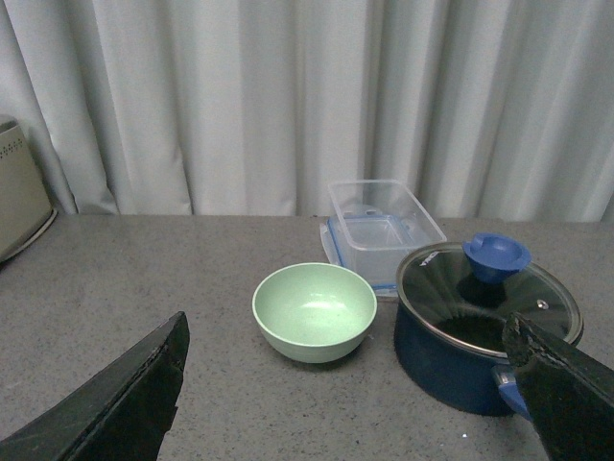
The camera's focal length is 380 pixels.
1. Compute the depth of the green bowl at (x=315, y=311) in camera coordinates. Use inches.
The distance from the camera to the green bowl at (x=315, y=311) is 18.5 inches.
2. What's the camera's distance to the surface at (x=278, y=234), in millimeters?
From where the picture was taken, the surface at (x=278, y=234) is about 657 millimeters away.
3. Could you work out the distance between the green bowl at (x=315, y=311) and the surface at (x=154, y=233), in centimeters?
As the crow flies, the green bowl at (x=315, y=311) to the surface at (x=154, y=233) is 34.3 centimeters.
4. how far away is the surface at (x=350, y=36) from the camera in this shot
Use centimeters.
From where the picture was taken, the surface at (x=350, y=36) is about 55.8 centimeters away.
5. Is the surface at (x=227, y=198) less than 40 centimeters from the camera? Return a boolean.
False
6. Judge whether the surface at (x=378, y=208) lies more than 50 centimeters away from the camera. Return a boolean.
True
